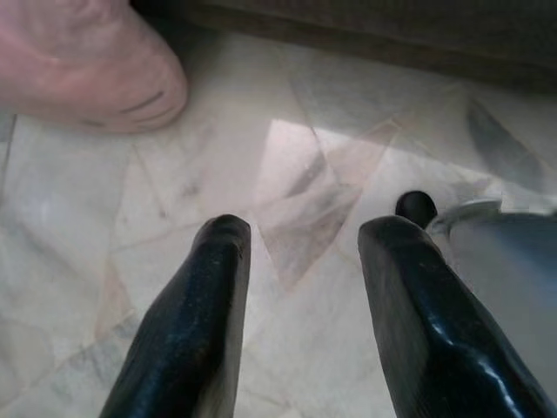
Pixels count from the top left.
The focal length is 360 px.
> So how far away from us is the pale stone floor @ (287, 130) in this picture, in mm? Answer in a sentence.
In camera coordinates, the pale stone floor @ (287, 130) has a depth of 633 mm.
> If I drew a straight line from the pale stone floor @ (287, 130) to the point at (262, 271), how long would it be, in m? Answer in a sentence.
Measured point to point, the pale stone floor @ (287, 130) and the point at (262, 271) are 0.260 m apart.
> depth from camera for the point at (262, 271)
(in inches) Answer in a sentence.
The point at (262, 271) is at a depth of 25.5 in.
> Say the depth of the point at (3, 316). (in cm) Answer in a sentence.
The point at (3, 316) lies at roughly 75.4 cm from the camera.
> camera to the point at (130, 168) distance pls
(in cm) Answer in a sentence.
The estimated depth of the point at (130, 168) from the camera is 67.6 cm.
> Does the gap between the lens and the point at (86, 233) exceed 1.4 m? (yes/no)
no
